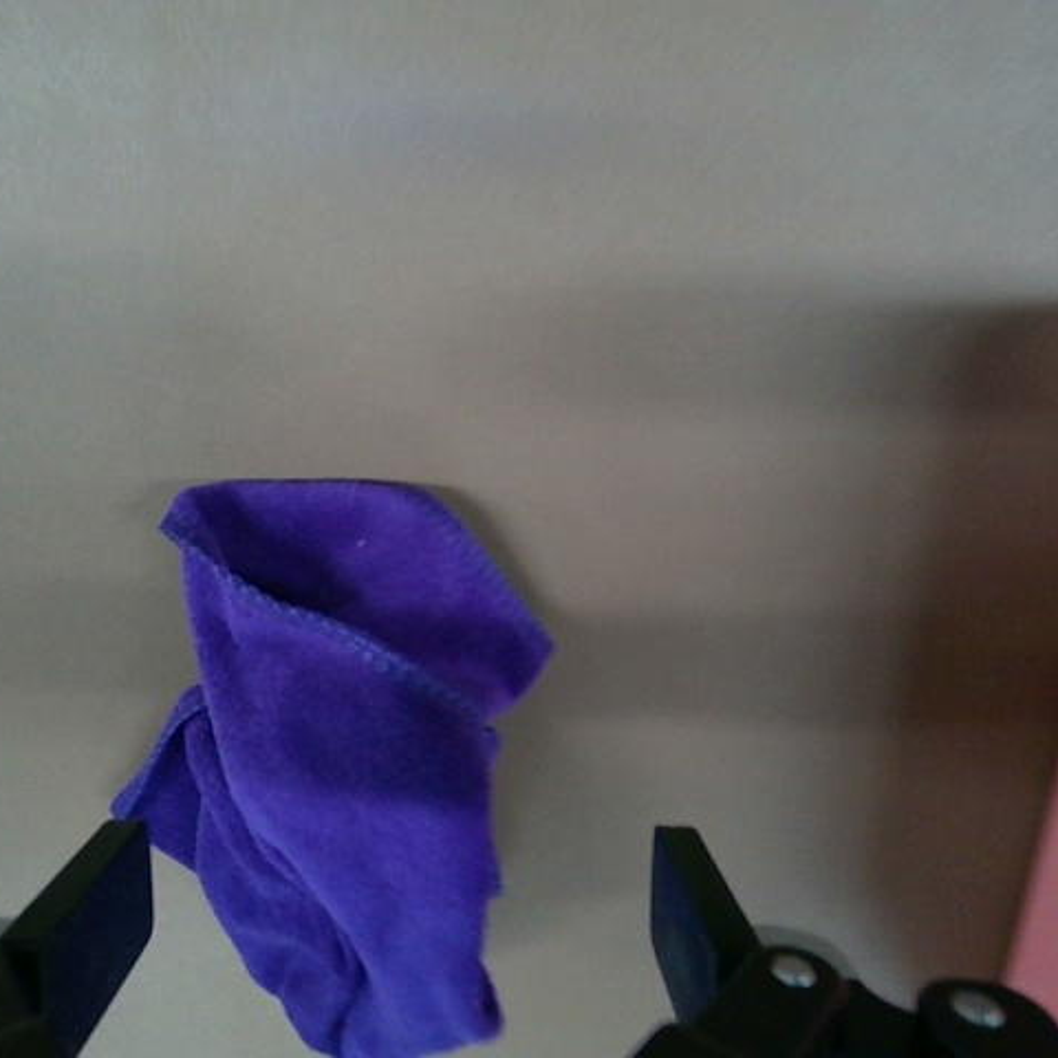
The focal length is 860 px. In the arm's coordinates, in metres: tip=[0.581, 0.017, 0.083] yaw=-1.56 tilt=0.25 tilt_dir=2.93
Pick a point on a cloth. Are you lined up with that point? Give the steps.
Cloth: pixel (353, 752)
Spot straight below the gripper: (423, 754)
Error right in the image ≈ -0.016 m
Error up in the image ≈ -0.001 m
Image right, in the arm's axes = (cos(yaw), sin(yaw)) = (cos(-1.56), sin(-1.56)) = (0.011, -1.000)
Image up, in the arm's axes = (-sin(yaw), cos(yaw)) = (1.000, 0.011)
Move = error right · image right + error up · image up = -0.016 · (0.011, -1.000) + (-0.001) · (1.000, 0.011) = (-0.001, 0.016) m
New position = tip + move = (0.581, 0.017) + (-0.001, 0.016) = (0.580, 0.033) m
Distance to move = √((-0.001)² + 0.016²) = 0.016 m
Lined up (within 0.02 m)? 0.016 < 0.02, so yes
